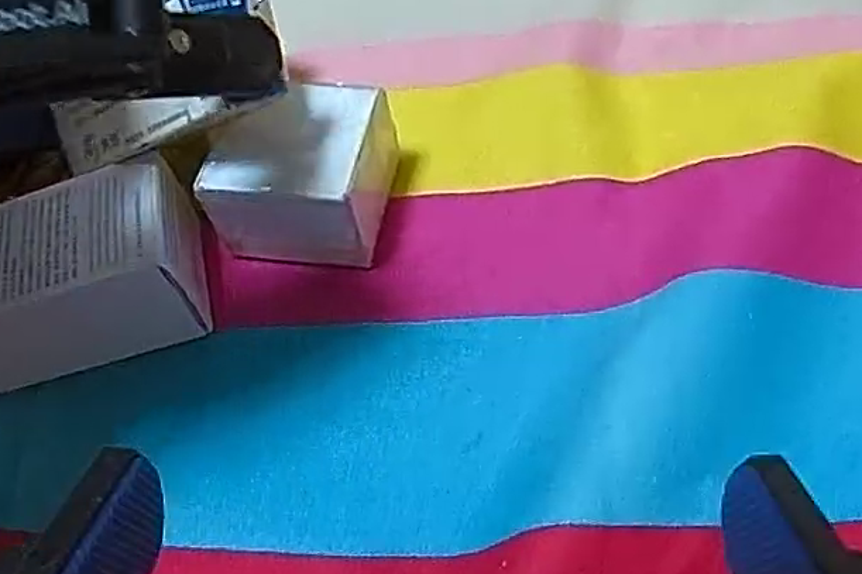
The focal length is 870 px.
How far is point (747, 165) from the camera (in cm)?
23.7
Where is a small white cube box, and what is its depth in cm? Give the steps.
Location: (299, 172)
Edge pixels: (289, 261), (304, 83)
Span in pixels = √((304 − 289)² + (261 − 83)²) = 179 px
Physical span ≈ 5.0 cm
Distance = focal length × physical span / span in pixels = 870 × 5.0 / 179 = 24.3 cm
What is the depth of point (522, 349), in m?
0.220
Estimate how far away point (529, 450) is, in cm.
20.1
